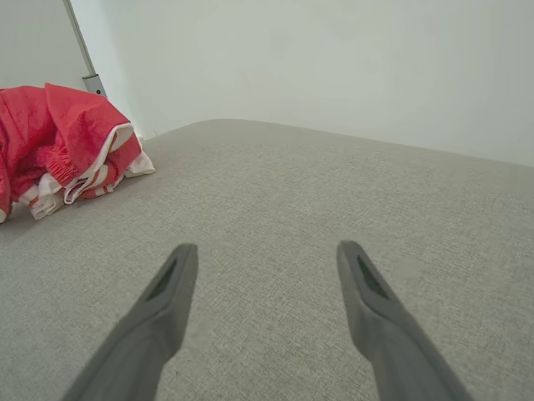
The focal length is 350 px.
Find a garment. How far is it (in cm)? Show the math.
Position in the image: (45, 149)
Edge pixels: (16, 87), (61, 206)
Size in pixels = √((61 - 16)² + (206 - 87)²) = 127 px
Actual size ≈ 12.3 cm
Depth = focal length × actual size / size in pixels = 350 × 12.3 / 127 = 33.9 cm
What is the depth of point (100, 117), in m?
0.327
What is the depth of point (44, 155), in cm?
33.7
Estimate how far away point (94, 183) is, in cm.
34.9
